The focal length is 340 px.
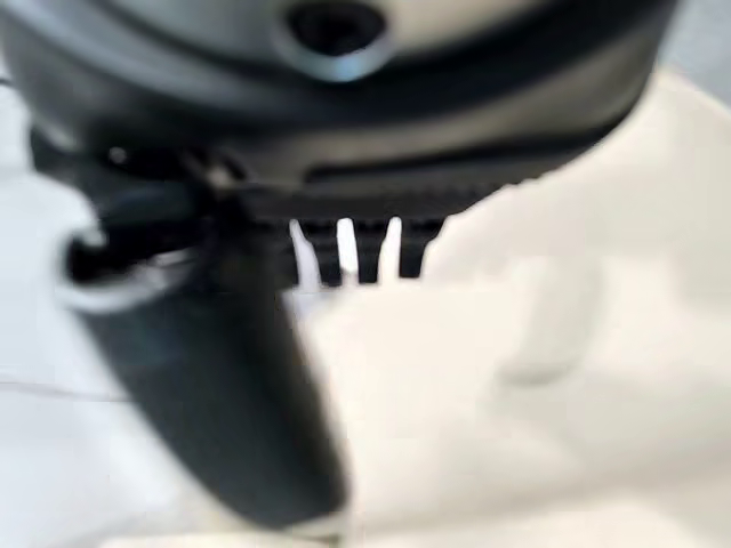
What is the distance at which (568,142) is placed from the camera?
0.06 meters

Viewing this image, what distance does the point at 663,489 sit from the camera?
236 mm

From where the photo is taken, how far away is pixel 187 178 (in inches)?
2.11

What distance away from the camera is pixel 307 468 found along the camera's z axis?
0.08 metres

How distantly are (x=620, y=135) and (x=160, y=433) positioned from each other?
262mm

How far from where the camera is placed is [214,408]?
2.39 inches

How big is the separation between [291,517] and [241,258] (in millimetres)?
61

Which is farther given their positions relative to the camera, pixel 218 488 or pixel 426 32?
pixel 218 488

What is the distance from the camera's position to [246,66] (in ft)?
0.13

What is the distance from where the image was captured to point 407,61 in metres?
0.04

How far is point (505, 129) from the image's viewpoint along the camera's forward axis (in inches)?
2.00

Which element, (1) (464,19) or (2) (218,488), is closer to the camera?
(1) (464,19)

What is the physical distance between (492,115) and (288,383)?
6.0cm

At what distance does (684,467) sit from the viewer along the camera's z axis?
0.691 ft

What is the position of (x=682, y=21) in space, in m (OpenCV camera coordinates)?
(0.180, -0.150, 0.189)

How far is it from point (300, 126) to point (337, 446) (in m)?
0.08

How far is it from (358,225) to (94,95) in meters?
0.07

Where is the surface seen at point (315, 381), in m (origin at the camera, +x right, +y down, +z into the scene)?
(-0.012, 0.023, 0.084)

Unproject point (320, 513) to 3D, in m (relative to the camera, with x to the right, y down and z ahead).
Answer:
(-0.011, 0.055, 0.084)

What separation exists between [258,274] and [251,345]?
0.01m

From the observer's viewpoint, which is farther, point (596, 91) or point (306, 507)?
point (306, 507)
